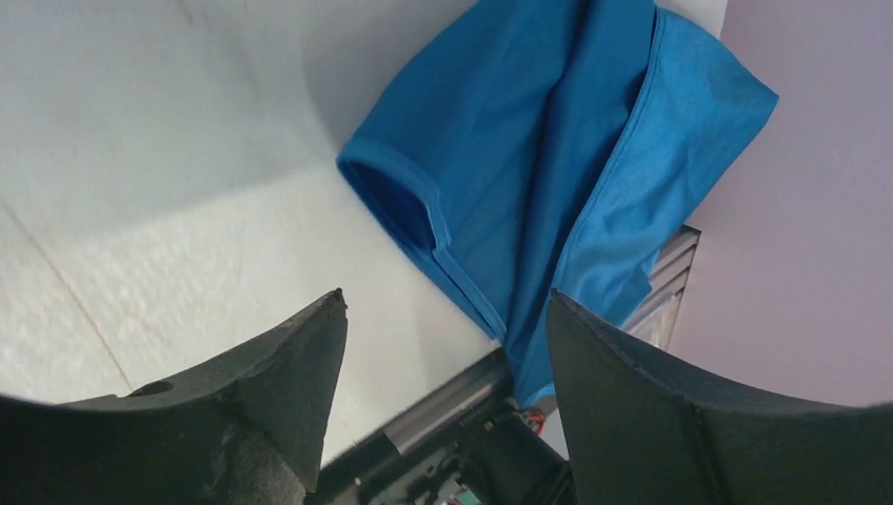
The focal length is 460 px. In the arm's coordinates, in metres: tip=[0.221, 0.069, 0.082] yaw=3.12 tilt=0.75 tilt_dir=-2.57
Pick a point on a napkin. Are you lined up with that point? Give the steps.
Napkin: at (548, 158)
Spot straight below the gripper: (341, 224)
Error right in the picture ≈ 0.125 m
Error up in the picture ≈ 0.010 m
Picture right, in the arm's axes = (cos(yaw), sin(yaw)) = (cos(3.12), sin(3.12)) = (-1.000, 0.022)
Picture up, in the arm's axes = (-sin(yaw), cos(yaw)) = (-0.022, -1.000)
Move = error right × picture right + error up × picture up = 0.125 × (-1.000, 0.022) + 0.010 × (-0.022, -1.000) = (-0.125, -0.007) m
Goal = tip + move = (0.221, 0.069) + (-0.125, -0.007) = (0.096, 0.062) m
Length of the move = √((-0.125)² + (-0.007)²) = 0.125 m
Lined up (within 0.02 m)? 0.125 ≥ 0.02, so no
